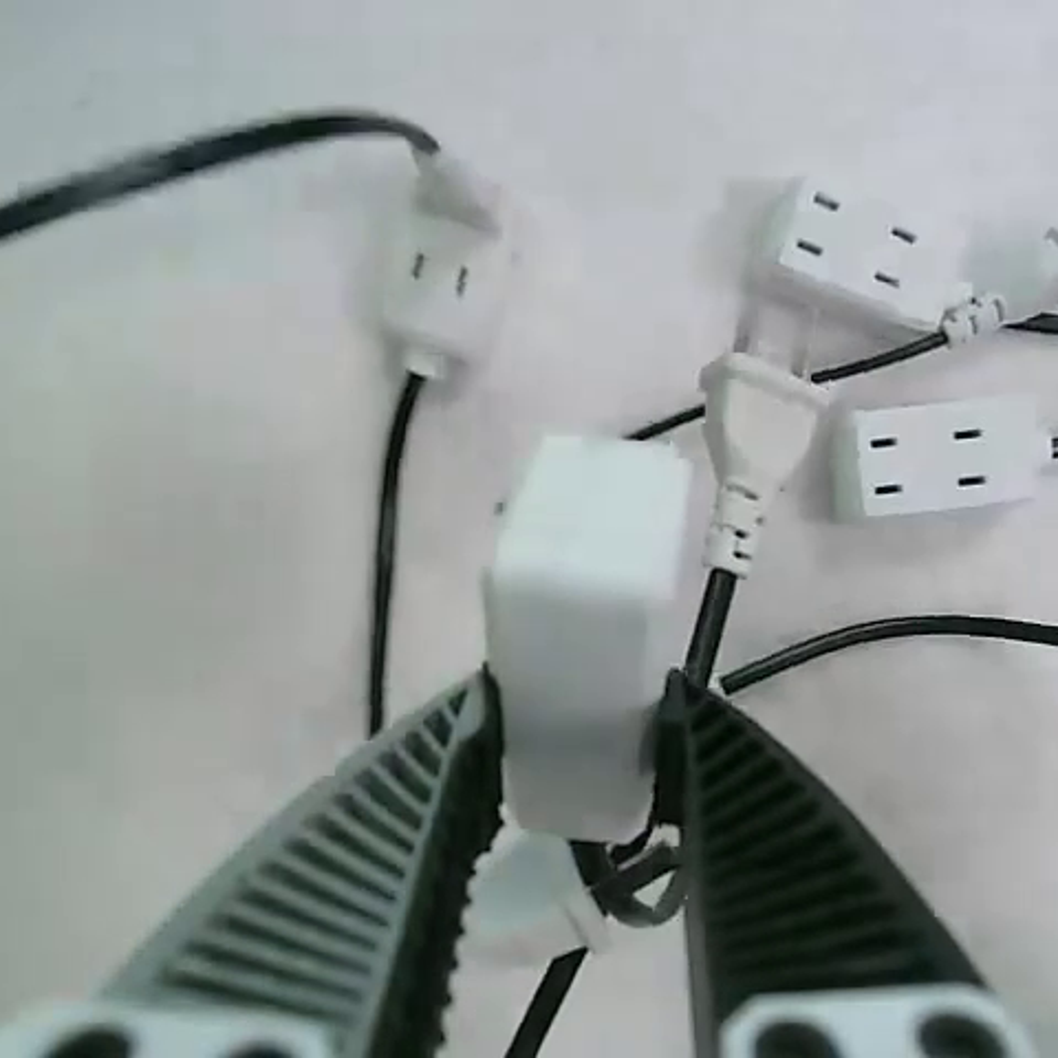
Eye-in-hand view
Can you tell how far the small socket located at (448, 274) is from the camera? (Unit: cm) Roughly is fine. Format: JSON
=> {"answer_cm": 27}
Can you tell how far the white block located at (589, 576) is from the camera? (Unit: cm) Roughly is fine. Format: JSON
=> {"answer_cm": 11}
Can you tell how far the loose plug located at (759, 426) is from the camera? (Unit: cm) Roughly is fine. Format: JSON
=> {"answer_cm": 20}
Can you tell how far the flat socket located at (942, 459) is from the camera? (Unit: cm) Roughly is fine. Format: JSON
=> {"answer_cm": 26}
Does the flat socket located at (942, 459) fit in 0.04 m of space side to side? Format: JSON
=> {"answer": true}
